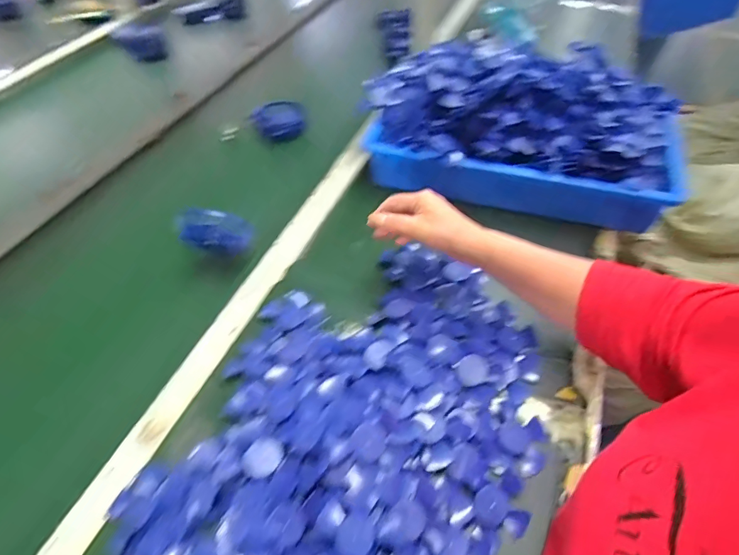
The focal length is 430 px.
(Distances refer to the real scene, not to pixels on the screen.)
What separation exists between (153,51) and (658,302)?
43.52 inches

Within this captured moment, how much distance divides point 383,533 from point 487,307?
27.5 centimetres

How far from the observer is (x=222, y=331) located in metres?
0.508

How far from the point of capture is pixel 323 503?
360mm

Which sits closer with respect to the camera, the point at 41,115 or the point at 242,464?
the point at 242,464

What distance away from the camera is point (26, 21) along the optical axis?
1113mm

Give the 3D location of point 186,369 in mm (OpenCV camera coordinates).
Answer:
(-199, 101, 480)

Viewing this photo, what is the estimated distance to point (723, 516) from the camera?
20.5 cm

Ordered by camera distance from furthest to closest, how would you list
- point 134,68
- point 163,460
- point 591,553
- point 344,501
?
point 134,68 > point 163,460 > point 344,501 > point 591,553

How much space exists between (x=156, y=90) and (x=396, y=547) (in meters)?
1.072

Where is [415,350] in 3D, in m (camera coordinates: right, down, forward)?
(0.050, 0.079, 0.461)

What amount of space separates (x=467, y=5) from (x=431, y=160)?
0.619 metres

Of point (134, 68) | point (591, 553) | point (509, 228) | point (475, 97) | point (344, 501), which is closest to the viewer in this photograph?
point (591, 553)

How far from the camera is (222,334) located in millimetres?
505

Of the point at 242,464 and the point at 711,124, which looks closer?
the point at 242,464

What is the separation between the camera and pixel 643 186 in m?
0.538

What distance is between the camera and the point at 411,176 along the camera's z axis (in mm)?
636

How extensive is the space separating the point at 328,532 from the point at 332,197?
17.48 inches

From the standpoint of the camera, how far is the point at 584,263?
423 mm

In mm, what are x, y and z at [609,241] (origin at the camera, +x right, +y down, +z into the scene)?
(324, -48, 571)

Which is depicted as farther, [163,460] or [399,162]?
[399,162]

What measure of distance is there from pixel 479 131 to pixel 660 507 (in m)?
0.472

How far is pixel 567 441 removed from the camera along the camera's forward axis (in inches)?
16.59
